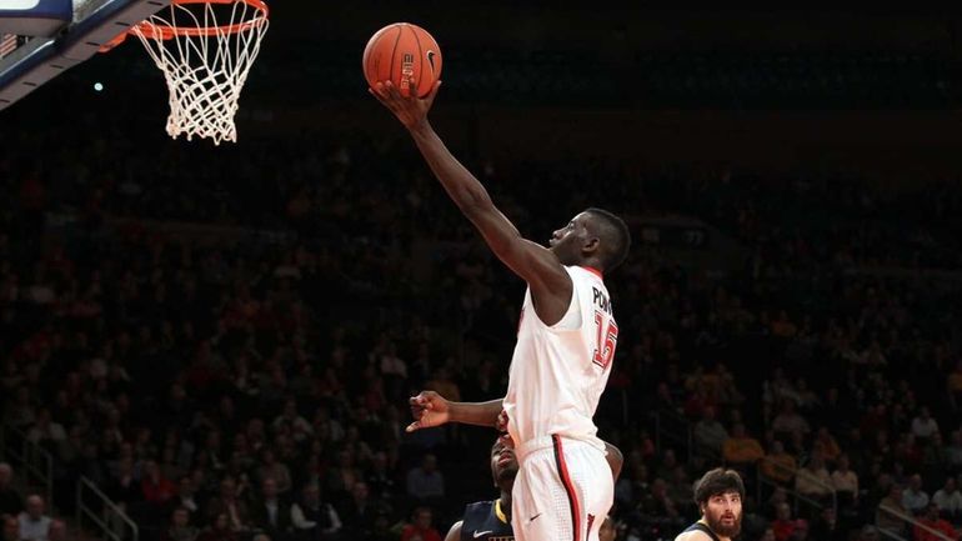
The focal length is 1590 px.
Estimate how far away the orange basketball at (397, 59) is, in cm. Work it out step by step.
Edge pixels: (362, 59), (442, 59)
Actual size ≈ 24.1 cm
Apparent size = 442 - 362 = 80 px
Depth = focal length · actual size / apparent size = 1590 · 24.1 / 80 = 479.0 cm
